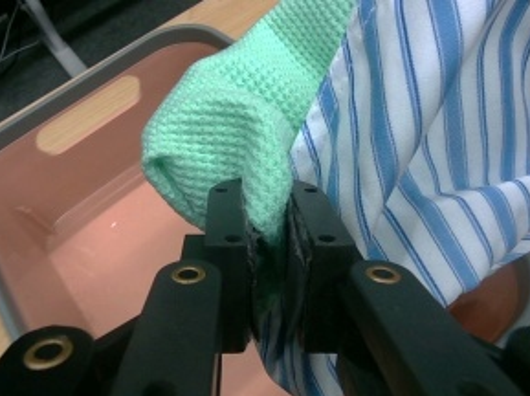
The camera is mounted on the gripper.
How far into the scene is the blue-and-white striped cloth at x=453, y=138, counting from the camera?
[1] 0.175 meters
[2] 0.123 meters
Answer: [2]
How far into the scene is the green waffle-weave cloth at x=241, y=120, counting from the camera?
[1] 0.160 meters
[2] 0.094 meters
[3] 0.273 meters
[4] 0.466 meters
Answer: [2]
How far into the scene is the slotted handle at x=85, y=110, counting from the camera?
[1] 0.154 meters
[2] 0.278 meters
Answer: [2]
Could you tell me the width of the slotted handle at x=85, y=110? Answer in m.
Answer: 0.022 meters
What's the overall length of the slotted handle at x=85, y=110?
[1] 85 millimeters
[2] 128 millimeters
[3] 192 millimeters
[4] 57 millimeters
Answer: [1]
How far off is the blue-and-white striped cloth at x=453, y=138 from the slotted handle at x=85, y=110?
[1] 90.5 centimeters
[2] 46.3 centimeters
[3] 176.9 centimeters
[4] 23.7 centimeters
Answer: [4]
